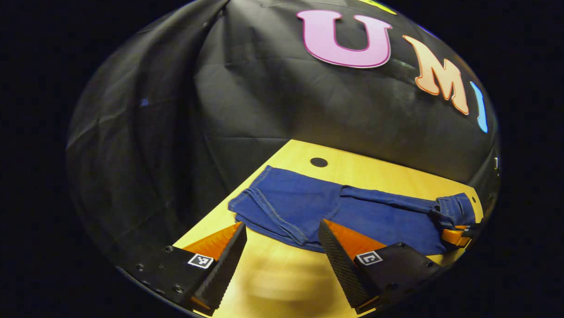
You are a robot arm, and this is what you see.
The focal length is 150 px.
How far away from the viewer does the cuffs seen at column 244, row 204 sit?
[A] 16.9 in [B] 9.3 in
[B] 9.3 in
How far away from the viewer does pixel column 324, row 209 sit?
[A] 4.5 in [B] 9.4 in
[B] 9.4 in
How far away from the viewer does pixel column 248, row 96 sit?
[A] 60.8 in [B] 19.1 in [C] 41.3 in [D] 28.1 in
[B] 19.1 in
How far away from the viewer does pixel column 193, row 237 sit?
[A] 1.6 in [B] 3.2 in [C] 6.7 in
[C] 6.7 in
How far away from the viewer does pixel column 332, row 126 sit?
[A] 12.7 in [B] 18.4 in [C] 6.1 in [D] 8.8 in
[B] 18.4 in
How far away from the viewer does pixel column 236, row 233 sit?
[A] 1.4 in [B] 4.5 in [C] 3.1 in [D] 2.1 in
[B] 4.5 in
